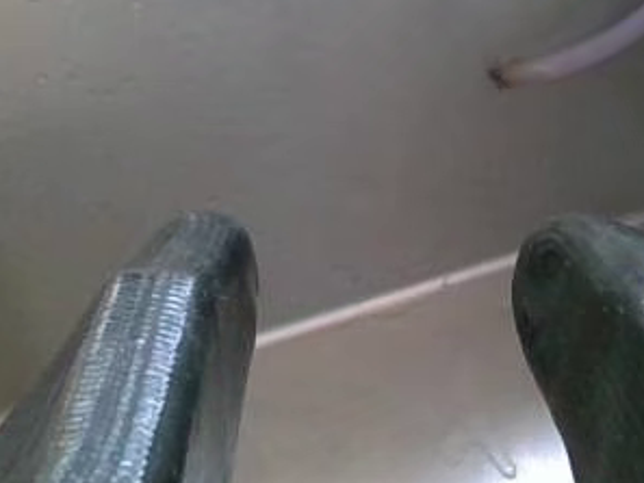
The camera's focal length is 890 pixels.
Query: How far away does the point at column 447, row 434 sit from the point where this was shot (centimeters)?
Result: 41
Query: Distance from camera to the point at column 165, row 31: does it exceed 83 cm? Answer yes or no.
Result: no
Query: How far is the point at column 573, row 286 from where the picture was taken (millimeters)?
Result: 86
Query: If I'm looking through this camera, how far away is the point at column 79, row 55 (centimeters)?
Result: 33
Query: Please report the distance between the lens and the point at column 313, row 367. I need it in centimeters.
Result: 44
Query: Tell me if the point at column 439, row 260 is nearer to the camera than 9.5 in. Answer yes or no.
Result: no
